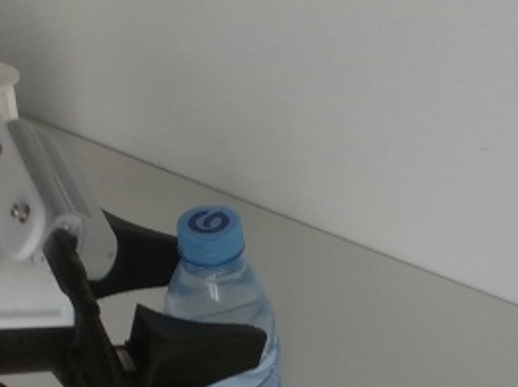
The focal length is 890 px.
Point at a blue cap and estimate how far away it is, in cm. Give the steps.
Pixel: (210, 224)
Edges: (179, 239), (242, 232)
Size in pixels = sqrt((242 - 179)**2 + (239 - 232)**2) = 63 px
True size ~ 3.0 cm
Distance from the camera = focal length * true size / size in pixels = 890 * 3.0 / 63 = 42.4 cm
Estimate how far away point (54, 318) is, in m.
0.35
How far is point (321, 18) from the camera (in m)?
0.59
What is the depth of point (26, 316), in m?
0.35
